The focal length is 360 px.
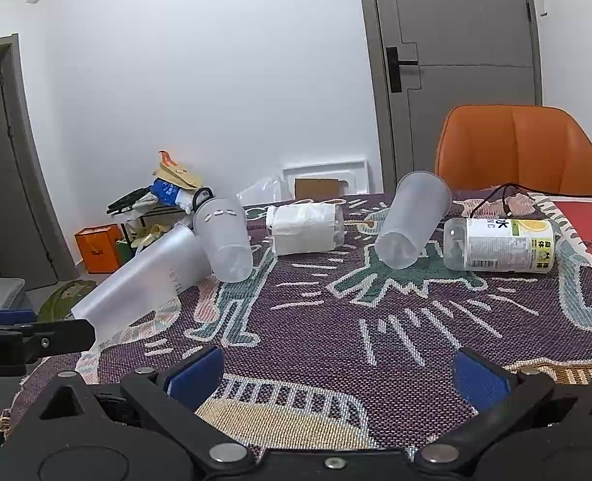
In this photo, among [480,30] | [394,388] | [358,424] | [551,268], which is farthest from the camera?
[480,30]

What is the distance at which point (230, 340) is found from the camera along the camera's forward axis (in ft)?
1.170

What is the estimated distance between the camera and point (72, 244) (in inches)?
96.81

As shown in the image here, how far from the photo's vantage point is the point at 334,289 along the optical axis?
40.5cm

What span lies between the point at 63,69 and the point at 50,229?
46.04 inches

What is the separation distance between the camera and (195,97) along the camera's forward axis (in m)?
1.856

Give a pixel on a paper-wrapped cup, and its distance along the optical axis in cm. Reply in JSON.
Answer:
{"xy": [305, 229], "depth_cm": 47.3}

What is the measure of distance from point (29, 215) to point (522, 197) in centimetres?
302.8

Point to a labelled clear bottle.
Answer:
(499, 245)

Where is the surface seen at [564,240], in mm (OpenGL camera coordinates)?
(342, 5, -372)

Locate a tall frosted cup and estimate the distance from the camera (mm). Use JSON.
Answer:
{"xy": [144, 276], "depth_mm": 412}

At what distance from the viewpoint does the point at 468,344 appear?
28.1cm

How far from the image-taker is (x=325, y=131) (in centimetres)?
180.4

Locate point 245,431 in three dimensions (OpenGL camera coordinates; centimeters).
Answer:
(-4.2, -14.4, -24.7)

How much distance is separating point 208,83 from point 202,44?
227 mm

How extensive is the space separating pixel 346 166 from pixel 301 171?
0.244m

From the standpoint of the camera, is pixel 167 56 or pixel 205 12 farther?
pixel 167 56

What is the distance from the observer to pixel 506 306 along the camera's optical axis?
30.9cm

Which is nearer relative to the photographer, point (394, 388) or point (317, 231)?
point (394, 388)

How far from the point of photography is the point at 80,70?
1880mm
